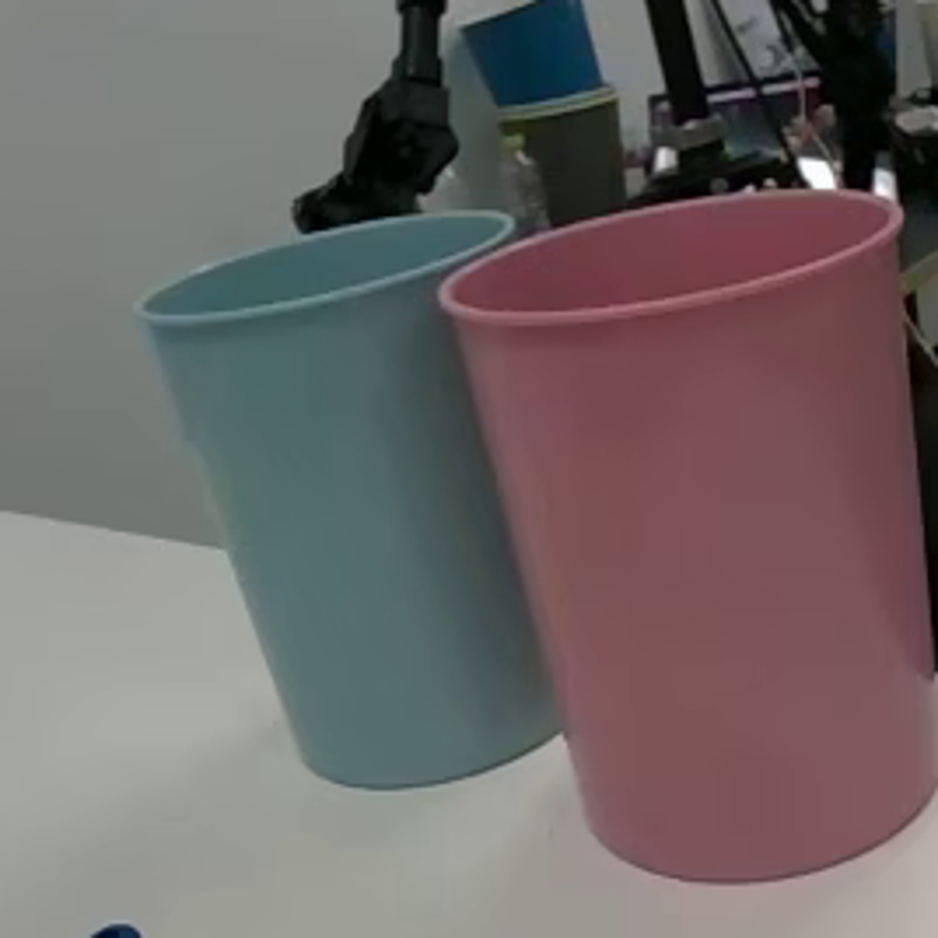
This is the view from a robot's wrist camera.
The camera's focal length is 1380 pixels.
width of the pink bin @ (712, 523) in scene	146 mm.
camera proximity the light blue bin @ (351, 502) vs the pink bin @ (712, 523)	The pink bin.
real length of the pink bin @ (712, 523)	270 mm.
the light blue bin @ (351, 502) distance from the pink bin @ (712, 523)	176 mm.
